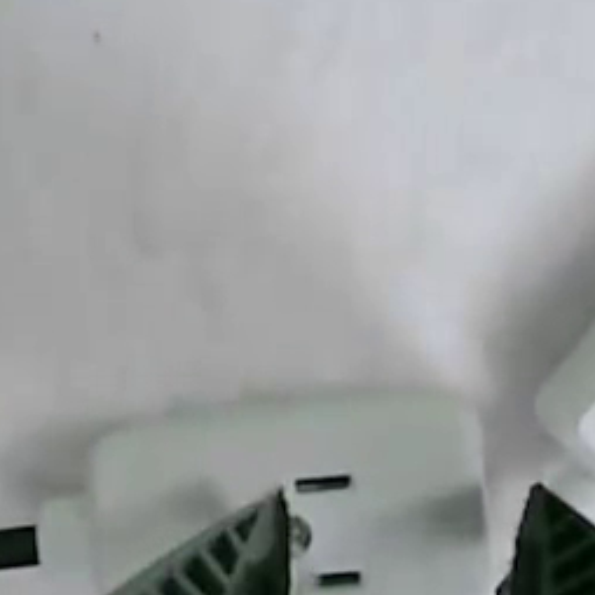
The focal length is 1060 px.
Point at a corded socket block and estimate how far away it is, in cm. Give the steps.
Pixel: (375, 469)
Endpoints: (41, 533), (484, 509)
Size in the image = √((484 - 41)² + (533 - 509)²) = 444 px
Actual size ≈ 5.4 cm
Depth = focal length × actual size / size in the image = 1060 × 5.4 / 444 = 12.9 cm
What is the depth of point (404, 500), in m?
0.125
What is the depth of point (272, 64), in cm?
13.6
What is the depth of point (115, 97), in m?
0.136
